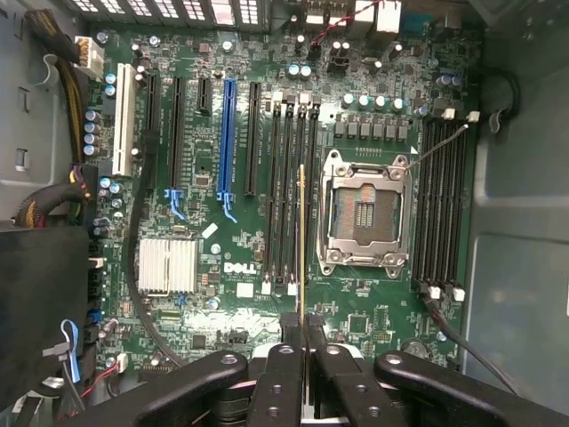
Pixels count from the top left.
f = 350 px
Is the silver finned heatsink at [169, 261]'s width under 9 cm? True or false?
true

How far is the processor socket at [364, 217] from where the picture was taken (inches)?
11.4 in

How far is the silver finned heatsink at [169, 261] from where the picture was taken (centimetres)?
28.1 cm

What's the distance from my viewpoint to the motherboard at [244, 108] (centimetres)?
28.5 cm

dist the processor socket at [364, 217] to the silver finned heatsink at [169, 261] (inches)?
6.4 in

